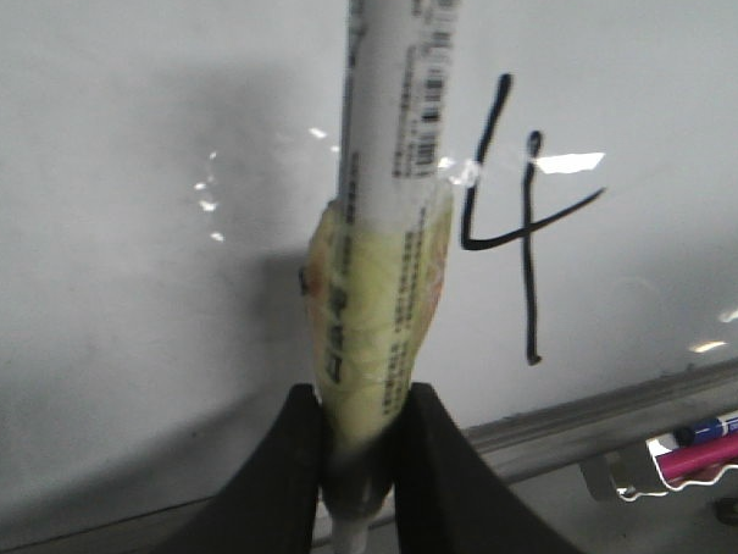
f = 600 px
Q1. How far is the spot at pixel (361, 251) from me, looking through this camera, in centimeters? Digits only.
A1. 8.8

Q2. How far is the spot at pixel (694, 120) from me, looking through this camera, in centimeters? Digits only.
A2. 17.8

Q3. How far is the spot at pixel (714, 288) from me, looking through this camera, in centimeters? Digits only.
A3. 20.3

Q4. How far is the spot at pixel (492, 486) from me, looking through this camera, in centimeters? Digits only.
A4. 8.2

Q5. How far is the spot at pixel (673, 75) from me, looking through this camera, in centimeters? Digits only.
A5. 17.0

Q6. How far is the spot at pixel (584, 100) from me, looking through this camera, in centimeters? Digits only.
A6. 15.9

